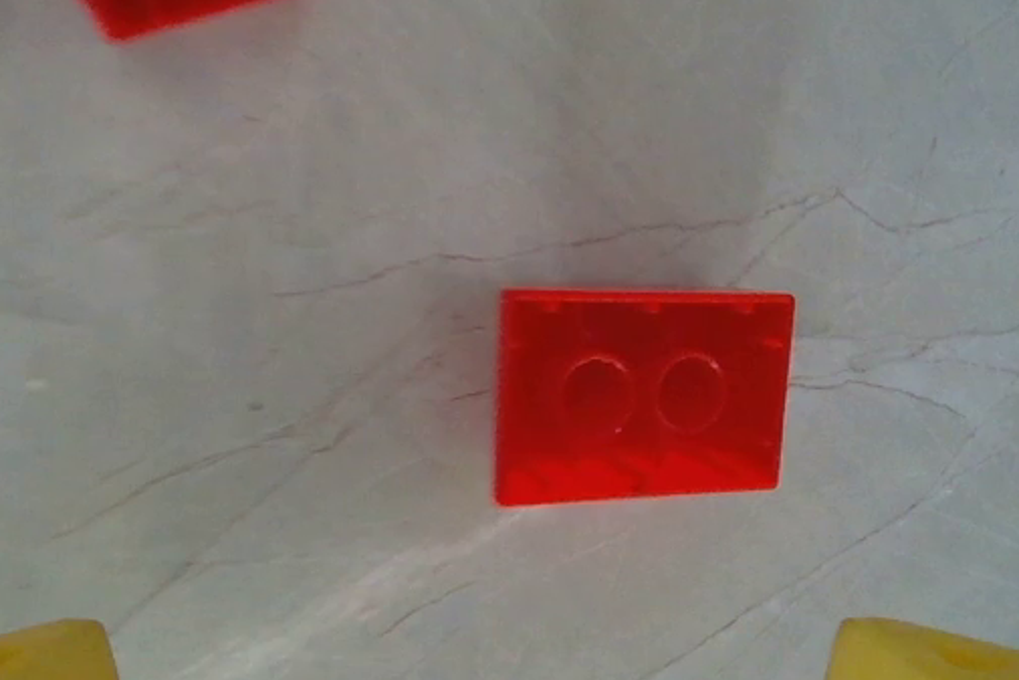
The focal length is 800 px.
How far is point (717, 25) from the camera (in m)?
0.14
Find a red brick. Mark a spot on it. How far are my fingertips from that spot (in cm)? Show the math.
Where the fingertips would meet: at (471, 661), depth ≈ 9.3 cm
Red brick: at (642, 394), depth ≈ 12.1 cm
Ahead = object depth − fingertip depth = 12.1 − 9.3 = 2.8 cm
Right of the fingertips ≈ 2.6 cm
Down from the fingertips ≈ -3.0 cm
Distance = √(ahead² + right² + down²) = √(2.8² + 2.6² + (-3.0)²) = 4.9 cm
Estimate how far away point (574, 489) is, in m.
0.12
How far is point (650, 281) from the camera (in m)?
0.14
